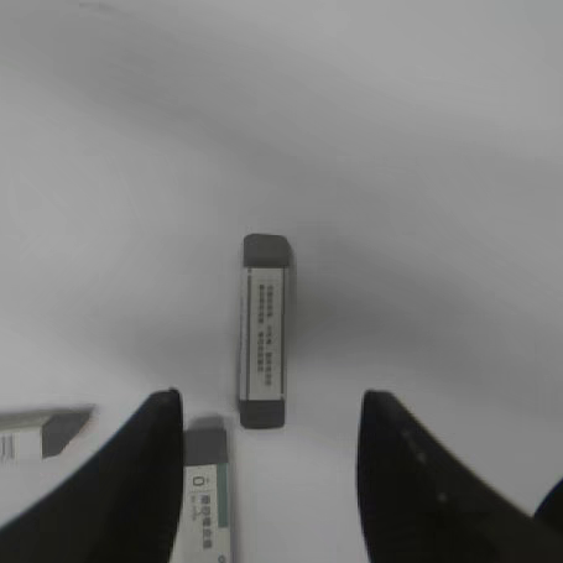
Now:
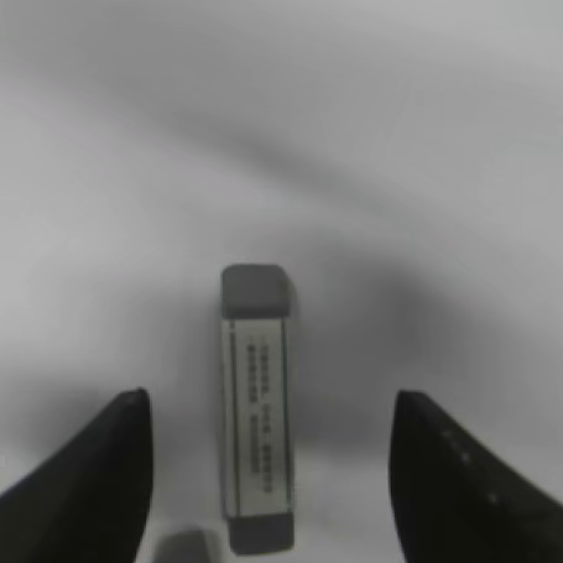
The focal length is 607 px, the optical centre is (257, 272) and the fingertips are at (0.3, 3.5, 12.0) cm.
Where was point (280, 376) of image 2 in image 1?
[280, 306]
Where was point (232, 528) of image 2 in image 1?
[242, 409]
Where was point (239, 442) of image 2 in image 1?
[250, 349]
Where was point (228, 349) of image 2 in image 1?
[245, 287]
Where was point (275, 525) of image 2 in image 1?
[272, 408]
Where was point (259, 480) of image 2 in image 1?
[262, 376]
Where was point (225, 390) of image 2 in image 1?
[242, 314]
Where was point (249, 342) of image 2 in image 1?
[260, 282]
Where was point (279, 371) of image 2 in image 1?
[279, 303]
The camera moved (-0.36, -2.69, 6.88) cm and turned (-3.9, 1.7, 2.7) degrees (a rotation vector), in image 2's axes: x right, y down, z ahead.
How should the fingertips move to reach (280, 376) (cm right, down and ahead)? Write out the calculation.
In image 1: (280, 306)
Lens distortion: small
Without the rotation = (280, 306) rotated by (3.9, -1.7, -2.7) degrees = (263, 264)
Shift in y = 264 − 376 = -112 px
Pixels from centre = 264 − 272 = -8 px
Depth = (focal length × move down − pixels from centre × move ahead) / shift = (607 × (-2.69) − (-8) × 6.88) / (-112) = (-1632.83 − (-55.04)) / (-112) = -1577.79 / (-112) = 14.1 cm
Right of the camera = (x − centre x) × depth / focal length = (280 − 257) × 14.1 / 607 = 0.5 cm
Down from the camera = (y − centre y) × depth / focal length = (376 − 272) × 14.1 / 607 = 2.4 cm
From the fingertips = (right, down, depth) − fingertips = (0.5, 2.4, 14.1) − (0.3, 3.5, 12.0) = (0.2, -1.1, 2.1) cm
If I closed now, would that point be between the fingertips? no
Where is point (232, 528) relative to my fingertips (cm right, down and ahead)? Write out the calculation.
In image 1: (242, 409)
Lens distortion: small
Without the rotation = (242, 409) rotated by (3.9, -1.7, -2.7) degrees = (230, 367)
Shift in y = 367 − 528 = -161 px
Pixels from centre = 367 − 272 = 95 px
Depth = (focal length × move down − pixels from centre × move ahead) / shift = (607 × (-2.69) − 95 × 6.88) / (-161) = (-1632.83 − 653.6) / (-161) = -2286.43 / (-161) = 14.2 cm
Right of the camera = (x − centre x) × depth / focal length = (232 − 257) × 14.2 / 607 = -0.6 cm
Down from the camera = (y − centre y) × depth / focal length = (528 − 272) × 14.2 / 607 = 6.0 cm
From the fingertips = (right, down, depth) − fingertips = (-0.6, 6.0, 14.2) − (0.3, 3.5, 12.0) = (-0.9, 2.5, 2.2) cm
If I closed now, would that point be between the fingertips? no
